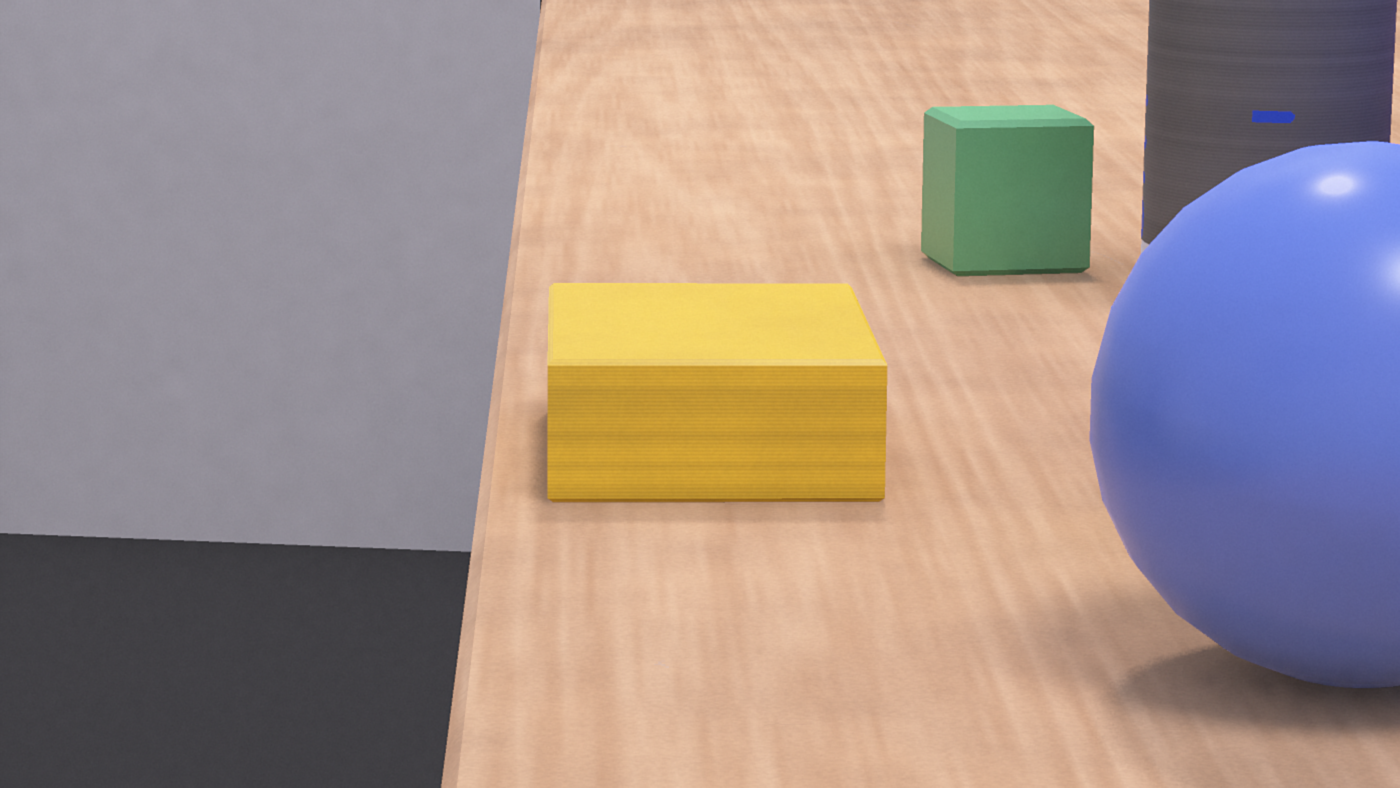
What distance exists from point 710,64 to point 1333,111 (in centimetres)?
45.6

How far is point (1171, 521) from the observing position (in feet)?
1.365

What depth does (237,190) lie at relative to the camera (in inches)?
143.14

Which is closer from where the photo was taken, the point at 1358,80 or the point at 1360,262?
the point at 1360,262

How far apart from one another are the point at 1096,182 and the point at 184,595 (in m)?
2.733

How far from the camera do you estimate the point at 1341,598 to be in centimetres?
40.8

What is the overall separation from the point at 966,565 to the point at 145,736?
2622mm

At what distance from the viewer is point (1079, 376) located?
622 mm

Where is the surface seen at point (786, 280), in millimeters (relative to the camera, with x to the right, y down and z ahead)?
(18, -23, 714)

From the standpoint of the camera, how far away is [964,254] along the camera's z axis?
2.357 ft

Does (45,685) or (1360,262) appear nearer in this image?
(1360,262)

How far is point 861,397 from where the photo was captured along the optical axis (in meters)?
0.524

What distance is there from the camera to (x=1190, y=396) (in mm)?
411

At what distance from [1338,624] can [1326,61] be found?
0.254 meters

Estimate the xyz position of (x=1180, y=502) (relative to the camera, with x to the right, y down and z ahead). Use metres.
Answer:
(0.056, 0.013, 0.414)

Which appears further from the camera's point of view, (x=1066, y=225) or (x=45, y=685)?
(x=45, y=685)

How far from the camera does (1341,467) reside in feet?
1.317
